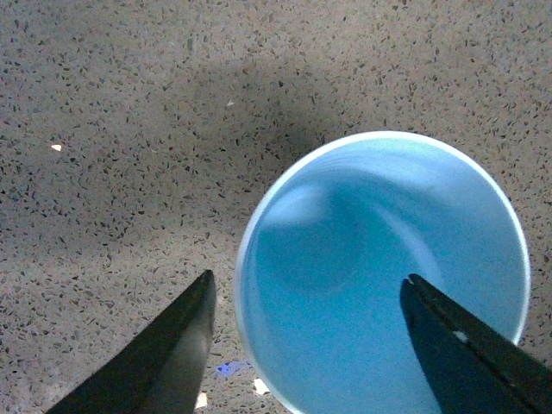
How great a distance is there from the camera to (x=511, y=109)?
181 mm

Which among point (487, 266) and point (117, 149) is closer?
point (487, 266)

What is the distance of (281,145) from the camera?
16.6 centimetres

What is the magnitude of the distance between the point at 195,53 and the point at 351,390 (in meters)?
0.153

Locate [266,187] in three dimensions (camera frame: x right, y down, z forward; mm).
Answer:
(-4, -12, 165)

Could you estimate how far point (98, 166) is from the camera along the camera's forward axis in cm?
15.6

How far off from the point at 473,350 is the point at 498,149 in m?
0.148

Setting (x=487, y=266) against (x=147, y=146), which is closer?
(x=487, y=266)

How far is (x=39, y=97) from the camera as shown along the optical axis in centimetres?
15.3

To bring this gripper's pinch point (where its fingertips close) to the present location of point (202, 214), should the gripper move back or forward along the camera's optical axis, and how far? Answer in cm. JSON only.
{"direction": "forward", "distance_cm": 6.0}

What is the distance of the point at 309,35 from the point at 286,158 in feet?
0.202

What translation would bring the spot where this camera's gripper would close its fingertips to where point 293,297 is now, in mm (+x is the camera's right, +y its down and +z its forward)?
(-1, 18, 58)

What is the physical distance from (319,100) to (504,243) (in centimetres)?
10.6

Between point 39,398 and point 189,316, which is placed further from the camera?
point 39,398

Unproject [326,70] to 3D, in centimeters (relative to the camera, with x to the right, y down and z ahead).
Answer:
(2.5, -7.0, 16.9)

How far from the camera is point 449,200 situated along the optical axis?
4.20 inches

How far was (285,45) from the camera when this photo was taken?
0.167 m

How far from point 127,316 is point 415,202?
0.133 m

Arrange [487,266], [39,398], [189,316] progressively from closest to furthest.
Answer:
1. [189,316]
2. [487,266]
3. [39,398]

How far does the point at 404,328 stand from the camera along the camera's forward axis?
0.119 m

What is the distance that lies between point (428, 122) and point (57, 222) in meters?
0.184

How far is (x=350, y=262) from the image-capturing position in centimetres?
16.7

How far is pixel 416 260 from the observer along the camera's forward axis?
0.427 feet

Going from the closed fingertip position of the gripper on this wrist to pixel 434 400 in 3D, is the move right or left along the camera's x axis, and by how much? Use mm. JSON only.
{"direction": "right", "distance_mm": 35}

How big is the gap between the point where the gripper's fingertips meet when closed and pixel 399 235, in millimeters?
58

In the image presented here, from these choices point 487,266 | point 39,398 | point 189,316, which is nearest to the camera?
point 189,316

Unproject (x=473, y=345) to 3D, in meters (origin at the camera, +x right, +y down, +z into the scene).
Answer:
(0.041, 0.028, 0.071)
